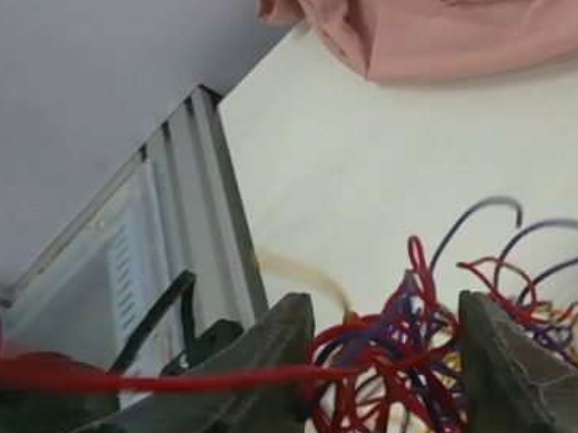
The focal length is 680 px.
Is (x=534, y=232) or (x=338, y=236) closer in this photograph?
(x=534, y=232)

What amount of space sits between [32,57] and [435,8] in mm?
296

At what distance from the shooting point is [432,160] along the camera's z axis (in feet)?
1.117

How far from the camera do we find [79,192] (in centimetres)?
60.6

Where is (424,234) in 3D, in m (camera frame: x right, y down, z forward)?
(0.068, 0.009, 0.329)

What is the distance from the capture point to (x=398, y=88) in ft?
1.242

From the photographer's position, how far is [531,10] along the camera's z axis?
12.10 inches

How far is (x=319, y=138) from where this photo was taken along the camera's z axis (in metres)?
0.414

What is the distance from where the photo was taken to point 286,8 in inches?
17.85

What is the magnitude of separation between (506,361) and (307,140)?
0.335 m

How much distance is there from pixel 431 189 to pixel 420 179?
0.41 inches

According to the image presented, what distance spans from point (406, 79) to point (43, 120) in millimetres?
311

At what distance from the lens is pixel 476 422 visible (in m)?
0.107

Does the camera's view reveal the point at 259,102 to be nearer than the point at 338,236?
No

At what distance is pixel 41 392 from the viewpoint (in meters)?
0.275

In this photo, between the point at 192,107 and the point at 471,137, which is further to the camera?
the point at 192,107

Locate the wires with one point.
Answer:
(402, 374)

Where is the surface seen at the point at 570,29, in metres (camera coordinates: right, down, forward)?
(0.122, -0.081, 0.279)
